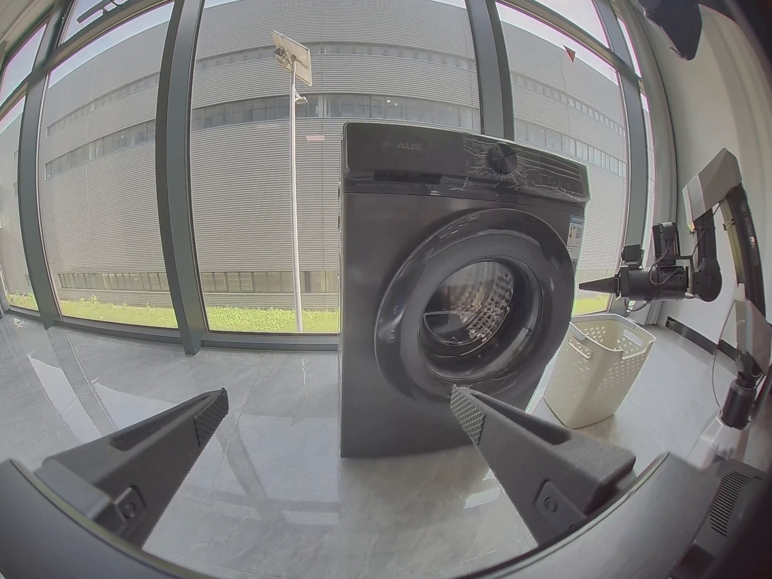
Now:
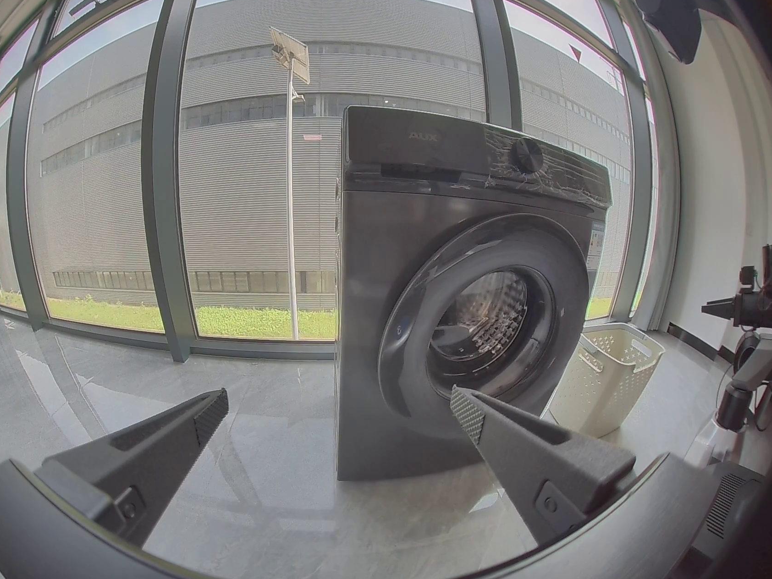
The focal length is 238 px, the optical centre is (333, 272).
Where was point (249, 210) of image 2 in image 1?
[256, 209]
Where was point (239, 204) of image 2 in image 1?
[247, 204]
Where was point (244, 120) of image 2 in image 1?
[250, 124]
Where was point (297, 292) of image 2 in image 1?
[301, 291]
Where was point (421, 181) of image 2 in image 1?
[411, 183]
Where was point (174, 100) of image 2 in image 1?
[186, 103]
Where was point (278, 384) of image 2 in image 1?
[285, 373]
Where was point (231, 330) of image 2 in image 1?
[240, 324]
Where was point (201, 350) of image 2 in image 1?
[212, 343]
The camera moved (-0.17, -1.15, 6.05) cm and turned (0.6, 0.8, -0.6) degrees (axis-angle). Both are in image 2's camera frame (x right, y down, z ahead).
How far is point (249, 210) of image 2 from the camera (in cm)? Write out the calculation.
Same point in image 1: (256, 209)
Lens distortion: small
With the camera's turn undone = (256, 209) rotated by (-0.6, -0.8, 0.6) degrees = (253, 211)
Parallax in x = 253 - 249 = 4 px, too small to triangulate
Depth by eye ≈ 95.4 cm
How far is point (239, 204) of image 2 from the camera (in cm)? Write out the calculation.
Same point in image 1: (247, 204)
Lens distortion: small
With the camera's turn undone = (247, 204) rotated by (-0.6, -0.8, 0.6) degrees = (244, 205)
Parallax in x = 244 - 239 = 5 px, too small to triangulate
Depth by eye ≈ 94.6 cm
